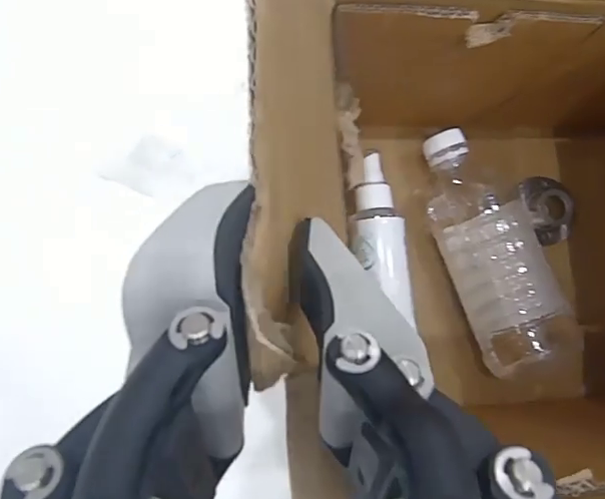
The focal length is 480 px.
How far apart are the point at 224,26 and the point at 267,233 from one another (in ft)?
1.087

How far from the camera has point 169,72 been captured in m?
0.372

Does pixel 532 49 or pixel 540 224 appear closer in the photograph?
pixel 532 49

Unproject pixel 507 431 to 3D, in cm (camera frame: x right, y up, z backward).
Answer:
(12.7, -11.3, -30.3)

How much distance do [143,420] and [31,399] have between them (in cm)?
31.9

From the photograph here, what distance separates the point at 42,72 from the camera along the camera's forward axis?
35.7 cm

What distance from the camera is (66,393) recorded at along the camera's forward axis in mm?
337

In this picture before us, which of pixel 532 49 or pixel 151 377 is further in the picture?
pixel 532 49

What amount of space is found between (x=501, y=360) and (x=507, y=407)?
4.2cm

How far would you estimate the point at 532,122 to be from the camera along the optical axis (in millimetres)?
391

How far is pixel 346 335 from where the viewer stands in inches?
3.88

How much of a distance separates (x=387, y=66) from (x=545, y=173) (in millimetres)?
197

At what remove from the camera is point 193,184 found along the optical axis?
0.366 meters

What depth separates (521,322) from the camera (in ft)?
1.082

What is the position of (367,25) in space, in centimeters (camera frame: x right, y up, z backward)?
(3.4, 11.6, -24.2)

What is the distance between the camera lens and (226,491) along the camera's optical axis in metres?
0.346

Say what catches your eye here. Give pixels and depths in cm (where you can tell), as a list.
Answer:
- white spray bottle [382,238]: 33.4 cm
- clear plastic bottle [500,277]
